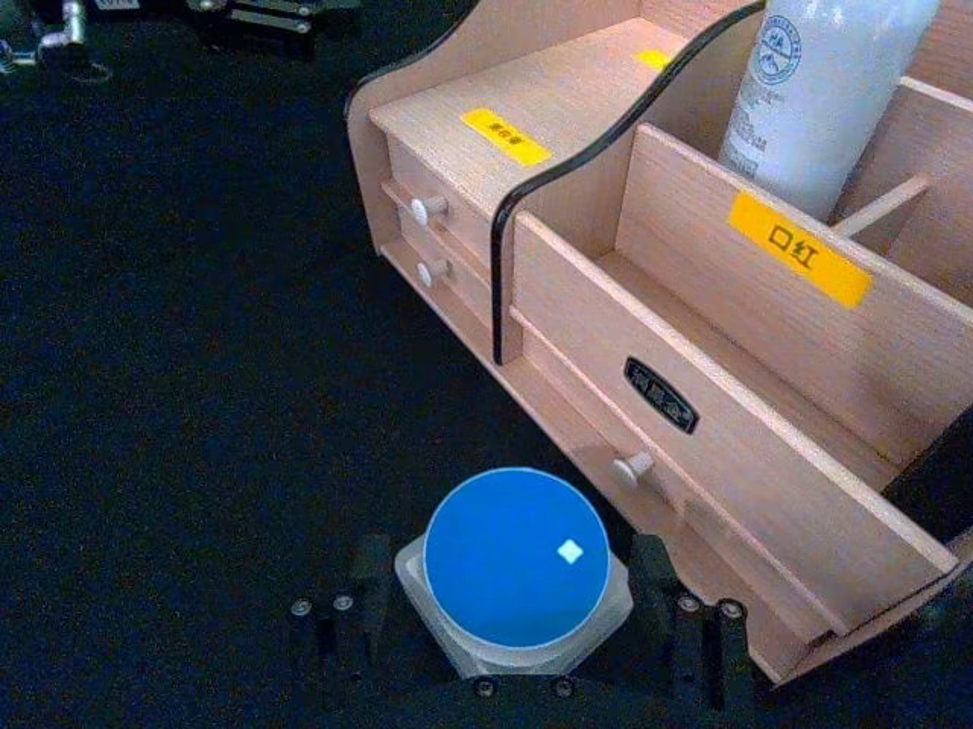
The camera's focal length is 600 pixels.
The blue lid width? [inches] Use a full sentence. The blue lid is roughly 2.1 in across.
